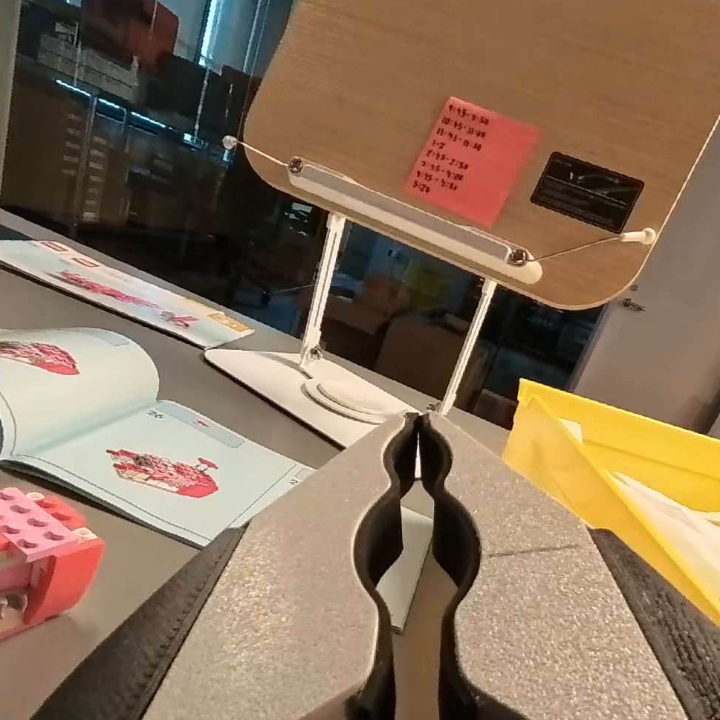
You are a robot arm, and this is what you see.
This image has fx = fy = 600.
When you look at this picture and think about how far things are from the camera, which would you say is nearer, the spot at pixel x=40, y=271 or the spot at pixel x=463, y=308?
The spot at pixel x=40, y=271.

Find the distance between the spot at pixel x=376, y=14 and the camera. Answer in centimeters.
Approximately 53 centimetres.

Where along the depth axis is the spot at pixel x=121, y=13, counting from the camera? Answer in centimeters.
Maybe 402 centimetres.

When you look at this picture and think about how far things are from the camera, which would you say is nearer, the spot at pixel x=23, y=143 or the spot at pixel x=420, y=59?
It's the spot at pixel x=420, y=59.

